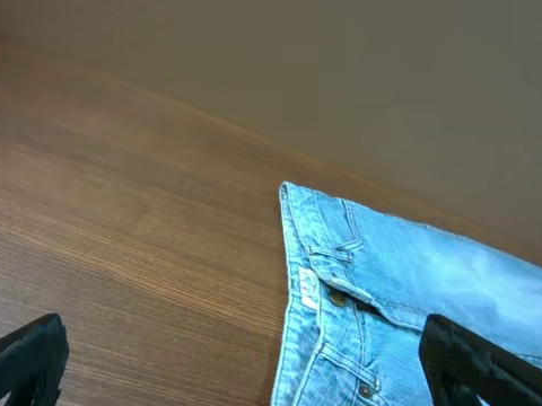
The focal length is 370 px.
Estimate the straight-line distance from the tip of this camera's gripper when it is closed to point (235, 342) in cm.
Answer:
19.4

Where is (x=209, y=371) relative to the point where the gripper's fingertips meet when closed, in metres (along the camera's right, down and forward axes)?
(-0.035, 0.082, 0.152)

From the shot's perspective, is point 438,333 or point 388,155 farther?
point 388,155

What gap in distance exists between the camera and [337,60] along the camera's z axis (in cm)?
53.8

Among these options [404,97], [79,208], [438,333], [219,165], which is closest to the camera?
[438,333]

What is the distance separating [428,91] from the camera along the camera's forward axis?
21.76 inches

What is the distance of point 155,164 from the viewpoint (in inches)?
16.52

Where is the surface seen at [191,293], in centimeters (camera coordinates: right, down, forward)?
(-6.5, 7.4, 29.3)

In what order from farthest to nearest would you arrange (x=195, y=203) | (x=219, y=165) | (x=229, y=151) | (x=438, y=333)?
(x=229, y=151), (x=219, y=165), (x=195, y=203), (x=438, y=333)

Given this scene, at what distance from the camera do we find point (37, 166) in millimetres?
337

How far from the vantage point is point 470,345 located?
0.258ft

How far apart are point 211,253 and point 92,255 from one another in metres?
0.105

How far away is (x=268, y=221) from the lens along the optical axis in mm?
418

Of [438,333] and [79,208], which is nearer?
[438,333]

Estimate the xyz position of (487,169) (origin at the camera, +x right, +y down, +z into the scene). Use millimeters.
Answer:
(348, -54, 613)

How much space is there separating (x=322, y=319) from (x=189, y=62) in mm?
433

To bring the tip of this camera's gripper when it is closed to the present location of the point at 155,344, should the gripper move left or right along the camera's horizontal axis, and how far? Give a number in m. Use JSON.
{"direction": "left", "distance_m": 0.072}

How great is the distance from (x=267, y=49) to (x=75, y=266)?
41.1cm

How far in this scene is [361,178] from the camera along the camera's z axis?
24.71 inches

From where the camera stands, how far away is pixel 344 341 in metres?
0.299

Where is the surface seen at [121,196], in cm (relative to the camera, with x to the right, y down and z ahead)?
(-14.8, -0.6, 35.1)

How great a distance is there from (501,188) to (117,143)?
1.976 feet

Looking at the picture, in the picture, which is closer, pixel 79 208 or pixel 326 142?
pixel 79 208

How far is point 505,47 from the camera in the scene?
0.513 metres

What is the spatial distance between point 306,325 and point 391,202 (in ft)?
1.143

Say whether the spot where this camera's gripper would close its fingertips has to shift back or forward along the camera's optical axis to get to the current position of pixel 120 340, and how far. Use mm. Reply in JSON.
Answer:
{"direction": "forward", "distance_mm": 143}

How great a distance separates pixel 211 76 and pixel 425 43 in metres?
0.309
